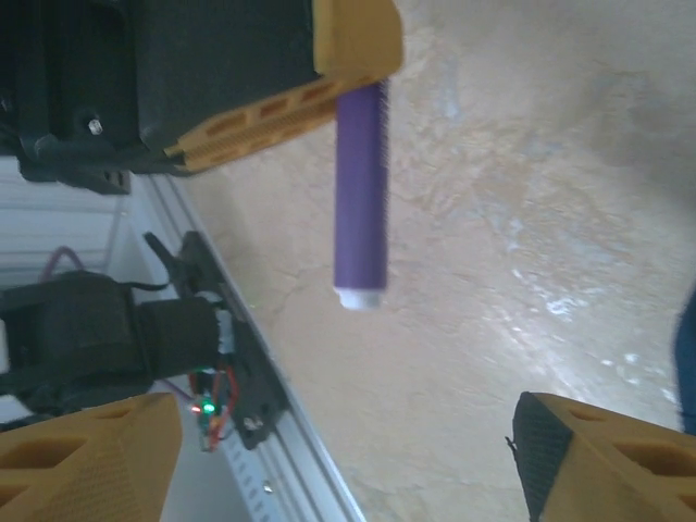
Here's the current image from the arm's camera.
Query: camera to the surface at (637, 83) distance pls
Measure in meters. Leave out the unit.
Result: 0.149
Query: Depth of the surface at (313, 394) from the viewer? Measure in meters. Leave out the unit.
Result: 0.290
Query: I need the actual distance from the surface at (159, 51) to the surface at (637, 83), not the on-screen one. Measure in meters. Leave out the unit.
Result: 0.156
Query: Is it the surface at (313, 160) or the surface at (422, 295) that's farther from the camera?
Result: surface at (313, 160)
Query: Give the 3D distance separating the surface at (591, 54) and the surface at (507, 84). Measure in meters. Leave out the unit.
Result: 0.033
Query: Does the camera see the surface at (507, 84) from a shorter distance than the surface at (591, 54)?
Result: No
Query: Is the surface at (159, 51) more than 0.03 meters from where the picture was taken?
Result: Yes
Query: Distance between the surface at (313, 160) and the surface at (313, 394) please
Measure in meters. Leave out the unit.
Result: 0.157
